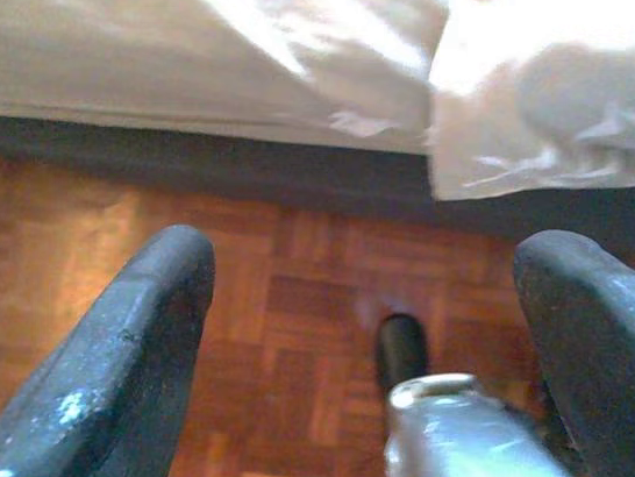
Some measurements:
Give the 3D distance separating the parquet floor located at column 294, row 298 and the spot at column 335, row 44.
46.9 cm
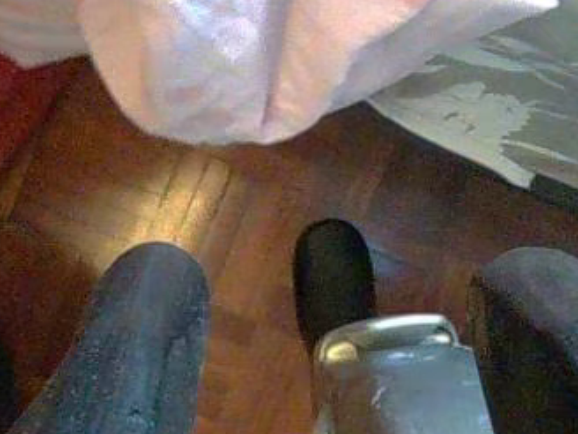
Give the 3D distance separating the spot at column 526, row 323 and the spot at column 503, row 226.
59.3 cm
